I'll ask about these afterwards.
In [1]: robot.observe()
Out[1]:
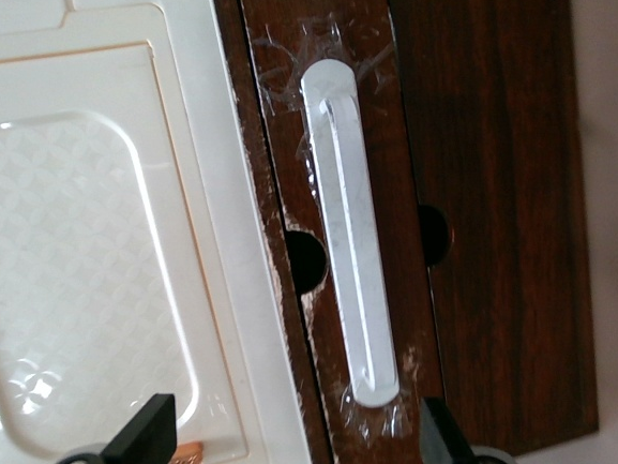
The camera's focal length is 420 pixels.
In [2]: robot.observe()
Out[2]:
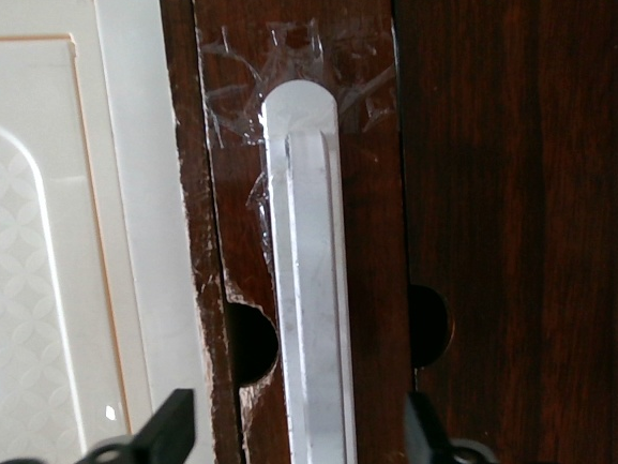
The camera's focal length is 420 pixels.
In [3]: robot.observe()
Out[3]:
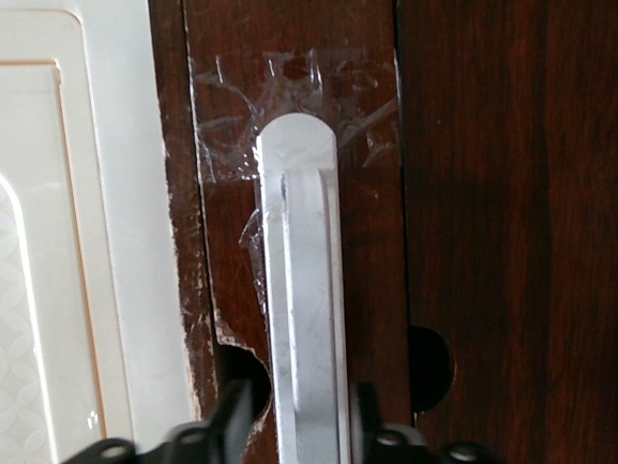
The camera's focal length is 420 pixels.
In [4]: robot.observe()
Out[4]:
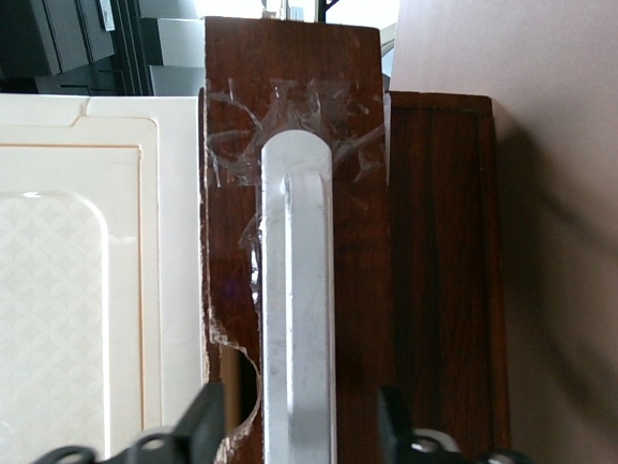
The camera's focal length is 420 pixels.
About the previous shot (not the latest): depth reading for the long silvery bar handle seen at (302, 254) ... 0.151 metres.
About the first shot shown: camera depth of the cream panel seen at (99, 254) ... 0.255 metres.
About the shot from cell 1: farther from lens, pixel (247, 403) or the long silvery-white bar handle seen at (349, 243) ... Pixel (247, 403).
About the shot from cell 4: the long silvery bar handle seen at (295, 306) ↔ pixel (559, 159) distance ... 0.189 metres.
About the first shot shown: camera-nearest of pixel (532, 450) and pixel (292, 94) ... Pixel (292, 94).
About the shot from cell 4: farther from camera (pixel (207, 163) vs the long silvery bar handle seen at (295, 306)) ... Pixel (207, 163).
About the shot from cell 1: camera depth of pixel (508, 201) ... 0.261 metres.
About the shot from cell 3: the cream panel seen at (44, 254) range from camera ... 0.180 metres.
